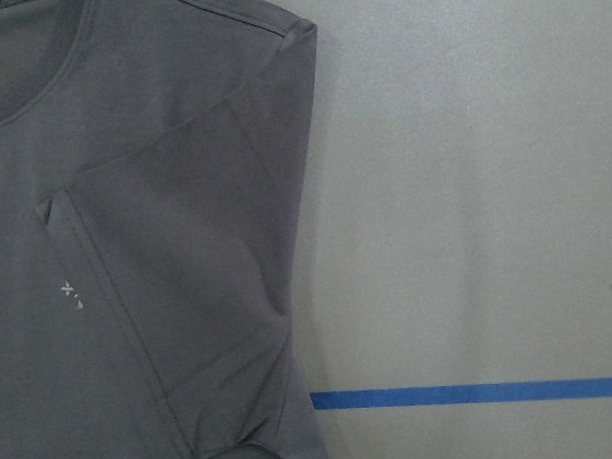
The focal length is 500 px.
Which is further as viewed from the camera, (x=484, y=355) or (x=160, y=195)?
(x=160, y=195)

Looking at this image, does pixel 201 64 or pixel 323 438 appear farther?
pixel 201 64

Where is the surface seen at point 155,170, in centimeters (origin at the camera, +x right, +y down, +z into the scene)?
(-8.7, -3.4, 29.2)

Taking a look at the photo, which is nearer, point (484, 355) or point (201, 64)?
point (484, 355)

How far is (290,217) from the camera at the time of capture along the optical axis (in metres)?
0.284

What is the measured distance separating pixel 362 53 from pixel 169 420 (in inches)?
9.15

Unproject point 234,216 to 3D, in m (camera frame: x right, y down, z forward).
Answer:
(-0.041, -0.007, 0.285)

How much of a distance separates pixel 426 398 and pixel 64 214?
23.1cm

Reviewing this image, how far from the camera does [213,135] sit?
0.954 feet

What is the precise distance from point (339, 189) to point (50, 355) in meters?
0.194

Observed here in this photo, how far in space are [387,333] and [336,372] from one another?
0.117 feet

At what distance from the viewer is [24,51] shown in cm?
30.7

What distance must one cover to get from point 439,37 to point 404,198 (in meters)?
0.092

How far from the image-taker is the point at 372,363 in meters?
0.276

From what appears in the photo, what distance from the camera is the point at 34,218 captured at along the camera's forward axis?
0.299 meters

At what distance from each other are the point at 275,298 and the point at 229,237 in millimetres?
43

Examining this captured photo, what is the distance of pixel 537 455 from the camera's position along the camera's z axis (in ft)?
0.867

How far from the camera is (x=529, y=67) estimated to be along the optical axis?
0.275 m

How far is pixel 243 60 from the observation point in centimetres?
29.1

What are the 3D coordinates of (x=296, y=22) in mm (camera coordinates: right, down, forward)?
(-6, -118, 288)

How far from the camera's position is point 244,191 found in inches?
11.28
